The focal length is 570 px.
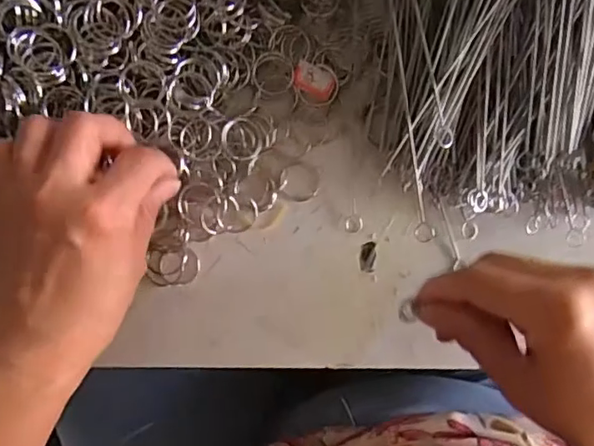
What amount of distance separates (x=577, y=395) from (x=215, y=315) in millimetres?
200

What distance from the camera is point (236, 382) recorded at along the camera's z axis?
43.4 cm

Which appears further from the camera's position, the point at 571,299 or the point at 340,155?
the point at 340,155

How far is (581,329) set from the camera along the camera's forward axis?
0.225 metres

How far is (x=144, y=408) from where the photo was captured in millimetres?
443

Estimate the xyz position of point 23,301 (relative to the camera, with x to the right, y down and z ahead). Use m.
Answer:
(-0.124, 0.036, 0.261)

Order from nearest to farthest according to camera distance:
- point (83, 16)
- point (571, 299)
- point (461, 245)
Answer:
point (571, 299)
point (83, 16)
point (461, 245)

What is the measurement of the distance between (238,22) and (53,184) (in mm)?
138

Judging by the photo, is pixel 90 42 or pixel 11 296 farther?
pixel 90 42

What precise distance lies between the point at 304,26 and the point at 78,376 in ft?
0.758

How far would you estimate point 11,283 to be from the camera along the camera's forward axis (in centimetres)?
26.6

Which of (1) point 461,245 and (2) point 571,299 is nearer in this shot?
(2) point 571,299

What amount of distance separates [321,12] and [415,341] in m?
0.204

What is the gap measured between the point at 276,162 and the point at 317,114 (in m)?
0.038

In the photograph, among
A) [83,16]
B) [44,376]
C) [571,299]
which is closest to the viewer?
[571,299]

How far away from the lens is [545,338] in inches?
9.15

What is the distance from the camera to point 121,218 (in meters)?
0.268

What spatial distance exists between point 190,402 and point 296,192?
7.78 inches

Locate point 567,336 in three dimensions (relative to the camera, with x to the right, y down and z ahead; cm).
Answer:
(10.7, 4.5, 22.7)

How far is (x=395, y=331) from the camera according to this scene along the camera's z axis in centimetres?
34.2

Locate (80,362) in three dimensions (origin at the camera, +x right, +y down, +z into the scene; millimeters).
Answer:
(-102, 66, 271)

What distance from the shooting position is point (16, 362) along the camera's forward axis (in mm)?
256

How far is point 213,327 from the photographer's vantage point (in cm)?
34.7
